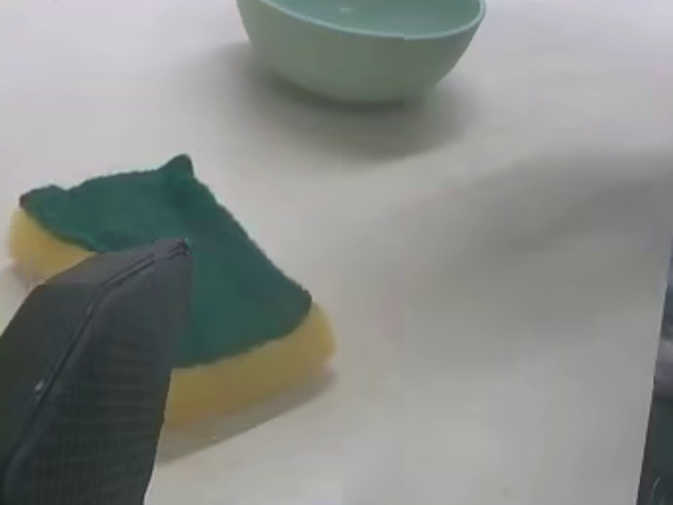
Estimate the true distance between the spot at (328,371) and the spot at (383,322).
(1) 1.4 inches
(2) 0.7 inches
1
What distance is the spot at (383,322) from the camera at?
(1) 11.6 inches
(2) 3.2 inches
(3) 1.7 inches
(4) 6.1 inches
1
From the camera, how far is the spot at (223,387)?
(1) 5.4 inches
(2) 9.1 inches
2
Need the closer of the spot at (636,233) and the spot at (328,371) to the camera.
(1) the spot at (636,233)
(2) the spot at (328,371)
2
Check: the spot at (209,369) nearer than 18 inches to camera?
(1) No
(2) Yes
2
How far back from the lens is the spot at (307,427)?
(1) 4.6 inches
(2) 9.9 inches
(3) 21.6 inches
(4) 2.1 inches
2
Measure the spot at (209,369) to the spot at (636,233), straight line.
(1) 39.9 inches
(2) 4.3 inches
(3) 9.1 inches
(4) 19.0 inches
3
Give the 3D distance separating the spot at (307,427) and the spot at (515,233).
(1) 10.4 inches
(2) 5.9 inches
2
